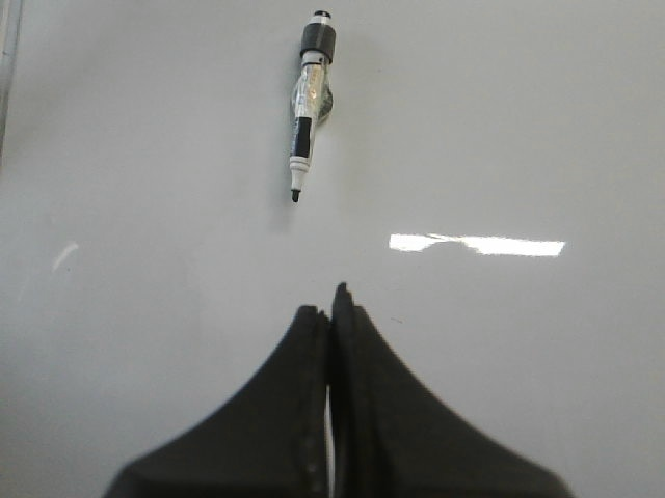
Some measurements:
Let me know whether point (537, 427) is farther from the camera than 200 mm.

yep

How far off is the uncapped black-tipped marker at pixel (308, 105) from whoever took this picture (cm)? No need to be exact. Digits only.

36

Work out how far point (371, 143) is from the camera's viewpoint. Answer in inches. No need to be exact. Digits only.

14

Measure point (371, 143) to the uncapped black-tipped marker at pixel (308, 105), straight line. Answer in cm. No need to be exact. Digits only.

5

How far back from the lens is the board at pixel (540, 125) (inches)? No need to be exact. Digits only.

14

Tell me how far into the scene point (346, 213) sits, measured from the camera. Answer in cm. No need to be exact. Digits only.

36

